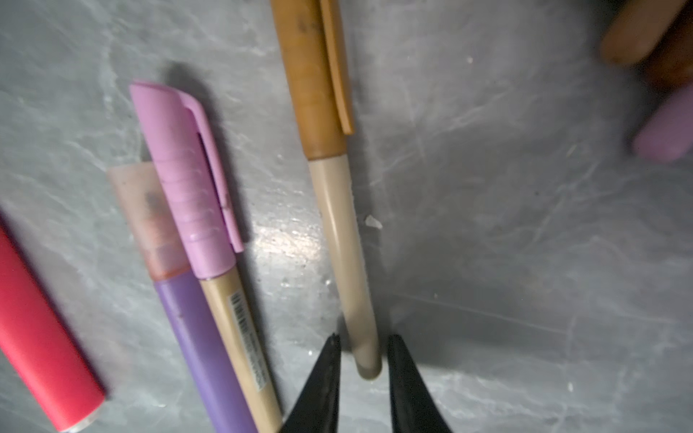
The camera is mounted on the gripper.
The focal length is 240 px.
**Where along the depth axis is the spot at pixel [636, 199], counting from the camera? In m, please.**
0.075m

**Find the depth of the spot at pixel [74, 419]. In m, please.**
0.110m

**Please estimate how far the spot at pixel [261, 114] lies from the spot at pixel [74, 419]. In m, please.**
0.156m

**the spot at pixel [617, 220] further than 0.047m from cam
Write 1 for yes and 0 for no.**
1

